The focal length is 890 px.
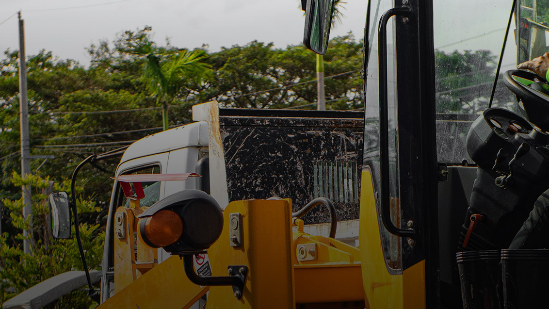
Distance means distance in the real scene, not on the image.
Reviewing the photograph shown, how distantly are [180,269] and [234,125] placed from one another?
2.48 metres

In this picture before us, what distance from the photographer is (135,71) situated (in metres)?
34.7

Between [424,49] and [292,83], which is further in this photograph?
[292,83]

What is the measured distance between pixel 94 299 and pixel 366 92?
338cm

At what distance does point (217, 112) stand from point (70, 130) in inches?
1064

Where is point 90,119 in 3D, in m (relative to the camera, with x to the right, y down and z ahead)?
(-6.63, -1.26, 32.21)

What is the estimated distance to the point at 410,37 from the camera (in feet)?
10.6

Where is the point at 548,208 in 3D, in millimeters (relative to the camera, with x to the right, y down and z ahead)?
(900, 177, 2897)

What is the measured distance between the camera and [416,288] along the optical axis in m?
3.15

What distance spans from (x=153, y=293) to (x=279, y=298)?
0.81m

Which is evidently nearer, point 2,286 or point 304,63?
point 2,286

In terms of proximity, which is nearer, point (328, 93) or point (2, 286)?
point (2, 286)

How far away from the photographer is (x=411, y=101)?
3225 millimetres

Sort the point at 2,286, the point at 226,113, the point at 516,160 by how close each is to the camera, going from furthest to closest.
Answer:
the point at 2,286 → the point at 226,113 → the point at 516,160

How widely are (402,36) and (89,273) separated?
436 cm

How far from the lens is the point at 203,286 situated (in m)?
3.82

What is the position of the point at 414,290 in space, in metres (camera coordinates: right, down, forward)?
(0.50, 0.48, 3.15)

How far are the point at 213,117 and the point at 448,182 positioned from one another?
2828 mm

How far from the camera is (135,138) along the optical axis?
32.4m

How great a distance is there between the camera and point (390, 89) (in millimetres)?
3268

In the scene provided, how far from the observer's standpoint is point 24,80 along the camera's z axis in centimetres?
2421

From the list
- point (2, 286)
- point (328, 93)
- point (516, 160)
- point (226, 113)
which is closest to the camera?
point (516, 160)

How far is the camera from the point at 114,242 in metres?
5.36
